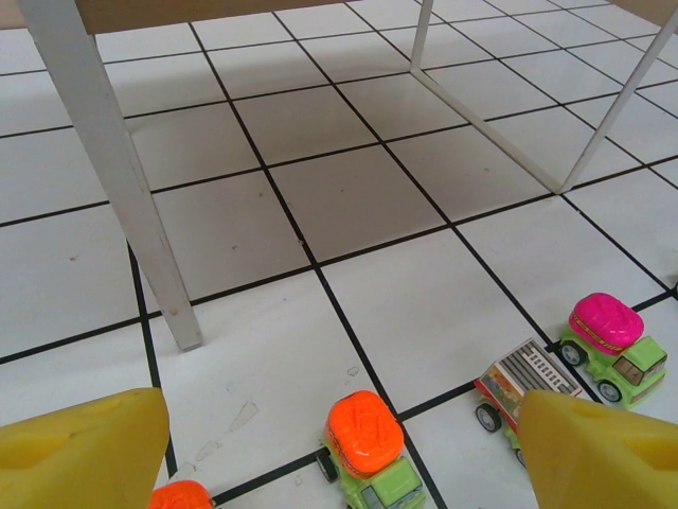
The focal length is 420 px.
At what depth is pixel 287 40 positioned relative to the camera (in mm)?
454

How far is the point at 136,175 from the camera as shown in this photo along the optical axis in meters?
0.137

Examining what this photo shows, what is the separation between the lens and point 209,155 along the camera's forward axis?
317 mm

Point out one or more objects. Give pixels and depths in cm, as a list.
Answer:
- orange-topped truck [361, 424]: 16.1 cm

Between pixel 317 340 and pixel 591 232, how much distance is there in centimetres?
21.0

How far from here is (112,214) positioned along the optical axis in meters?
0.271

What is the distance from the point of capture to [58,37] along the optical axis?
0.332 ft

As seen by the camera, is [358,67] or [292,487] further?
[358,67]

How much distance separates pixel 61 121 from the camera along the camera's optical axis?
1.089 feet

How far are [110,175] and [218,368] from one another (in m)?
0.112

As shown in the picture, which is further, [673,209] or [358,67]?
[358,67]

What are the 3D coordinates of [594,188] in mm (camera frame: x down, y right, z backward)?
(-54, 201, -324)

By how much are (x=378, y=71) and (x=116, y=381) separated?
1.194ft

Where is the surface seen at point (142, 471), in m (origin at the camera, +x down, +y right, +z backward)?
(0.043, -0.039, -0.084)

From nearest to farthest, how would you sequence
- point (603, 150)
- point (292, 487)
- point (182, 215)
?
point (292, 487) → point (182, 215) → point (603, 150)

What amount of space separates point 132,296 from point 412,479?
0.172 metres

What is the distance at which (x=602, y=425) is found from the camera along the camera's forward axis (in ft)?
0.235

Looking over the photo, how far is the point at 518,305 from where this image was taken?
24.6 cm
